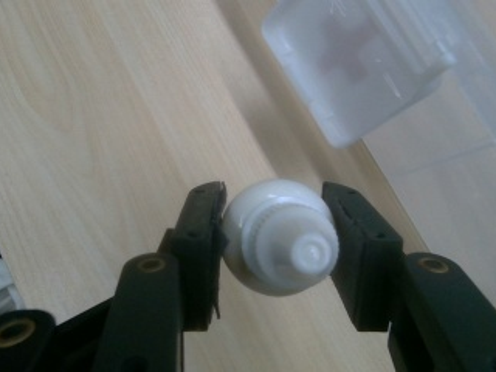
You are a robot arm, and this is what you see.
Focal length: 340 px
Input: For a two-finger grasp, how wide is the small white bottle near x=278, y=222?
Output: 1.0 inches.
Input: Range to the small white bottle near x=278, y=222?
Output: 3.0 inches.
